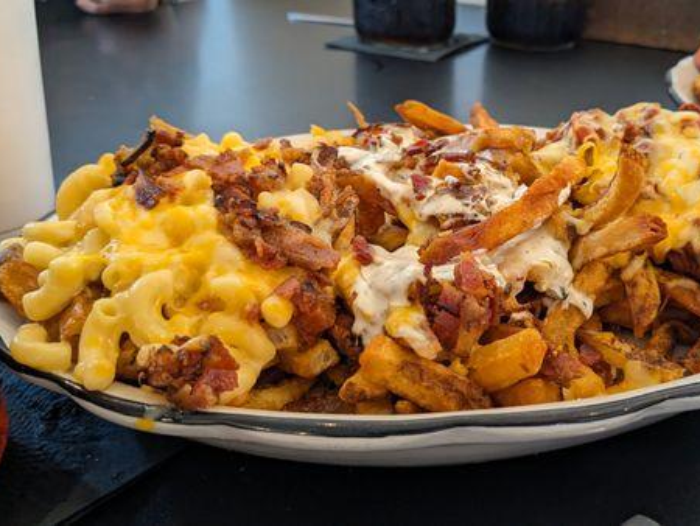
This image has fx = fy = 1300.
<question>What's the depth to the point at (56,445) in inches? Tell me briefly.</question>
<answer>Looks like 19.5 inches.</answer>
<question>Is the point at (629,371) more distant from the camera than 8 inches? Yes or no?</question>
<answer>yes</answer>
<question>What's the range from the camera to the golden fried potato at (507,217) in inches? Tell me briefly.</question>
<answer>Its depth is about 19.8 inches.</answer>
